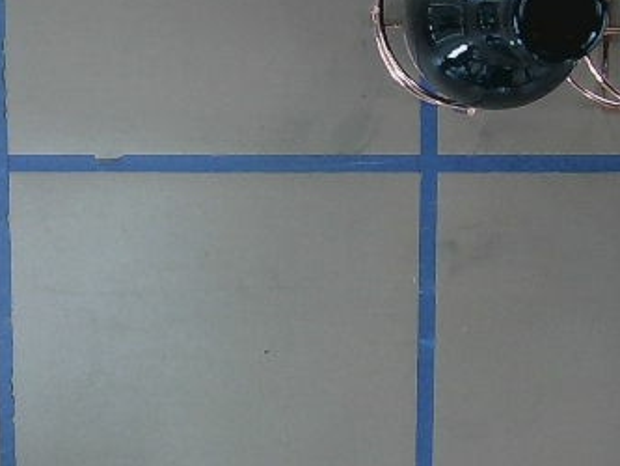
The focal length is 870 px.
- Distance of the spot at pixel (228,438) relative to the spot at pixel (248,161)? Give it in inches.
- ~6.4 in
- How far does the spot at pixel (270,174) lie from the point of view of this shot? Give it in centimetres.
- Approximately 49.2 cm.
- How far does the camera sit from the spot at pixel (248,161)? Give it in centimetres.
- 49.2 cm.
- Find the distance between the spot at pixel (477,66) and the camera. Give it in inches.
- Roughly 12.1 in.
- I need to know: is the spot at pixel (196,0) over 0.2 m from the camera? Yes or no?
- Yes.
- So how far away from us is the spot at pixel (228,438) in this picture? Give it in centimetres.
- I'd say 51.8 cm.
